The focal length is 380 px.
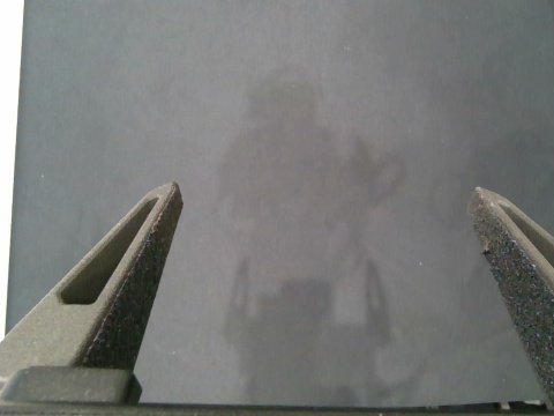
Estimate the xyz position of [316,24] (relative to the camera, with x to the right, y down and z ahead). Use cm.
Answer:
(3.8, -17.3, 35.1)

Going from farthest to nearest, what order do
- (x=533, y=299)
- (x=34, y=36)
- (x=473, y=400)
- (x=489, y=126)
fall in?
1. (x=34, y=36)
2. (x=489, y=126)
3. (x=473, y=400)
4. (x=533, y=299)

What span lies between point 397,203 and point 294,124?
115mm

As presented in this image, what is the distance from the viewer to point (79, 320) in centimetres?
7.3

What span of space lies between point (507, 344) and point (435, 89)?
0.229 metres

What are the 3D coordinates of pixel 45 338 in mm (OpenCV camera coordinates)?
(-42, 24, 70)

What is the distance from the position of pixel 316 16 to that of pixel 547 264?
0.331 m

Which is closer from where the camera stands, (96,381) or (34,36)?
(96,381)

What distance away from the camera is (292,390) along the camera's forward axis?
30.1 cm

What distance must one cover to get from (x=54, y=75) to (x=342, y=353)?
0.357 metres

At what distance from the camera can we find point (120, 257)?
3.71 inches

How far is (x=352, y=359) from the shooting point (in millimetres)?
302

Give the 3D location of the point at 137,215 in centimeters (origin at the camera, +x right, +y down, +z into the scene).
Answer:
(-3.8, 0.2, 10.5)

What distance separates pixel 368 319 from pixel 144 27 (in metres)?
0.335

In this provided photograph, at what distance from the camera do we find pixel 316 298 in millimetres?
312

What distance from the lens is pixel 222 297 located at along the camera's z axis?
0.316 meters

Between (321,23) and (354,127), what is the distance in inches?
4.22

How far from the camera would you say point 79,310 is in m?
0.076

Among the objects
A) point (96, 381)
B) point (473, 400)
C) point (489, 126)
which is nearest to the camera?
point (96, 381)

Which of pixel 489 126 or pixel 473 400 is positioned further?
pixel 489 126

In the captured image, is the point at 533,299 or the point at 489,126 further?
the point at 489,126

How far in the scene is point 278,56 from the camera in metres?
0.348

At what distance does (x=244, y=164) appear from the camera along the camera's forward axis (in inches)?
13.11
